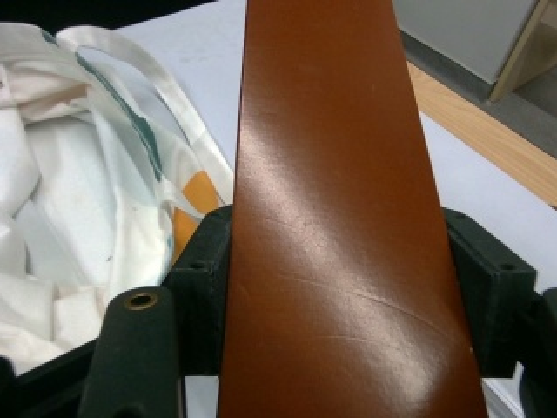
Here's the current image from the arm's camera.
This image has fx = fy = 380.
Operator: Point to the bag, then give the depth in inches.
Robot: (11, 175), 13.1 inches
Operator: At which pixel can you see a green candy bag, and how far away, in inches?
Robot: Can't see any green candy bag.
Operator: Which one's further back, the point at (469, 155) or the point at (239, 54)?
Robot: point at (239, 54)
